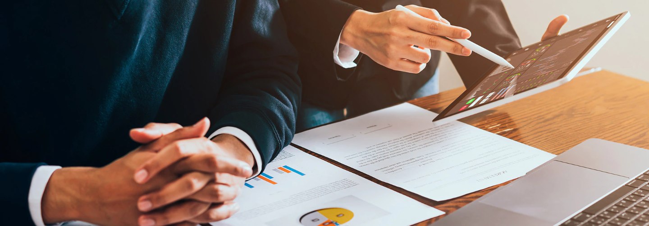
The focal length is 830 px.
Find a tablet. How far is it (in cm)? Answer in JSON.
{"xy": [534, 68], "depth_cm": 100.3}
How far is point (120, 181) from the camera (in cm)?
77.8
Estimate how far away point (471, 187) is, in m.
0.883
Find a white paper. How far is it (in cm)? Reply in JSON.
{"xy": [423, 152], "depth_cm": 98.1}
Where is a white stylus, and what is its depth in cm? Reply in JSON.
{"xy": [470, 45], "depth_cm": 97.4}
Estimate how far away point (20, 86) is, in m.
0.891
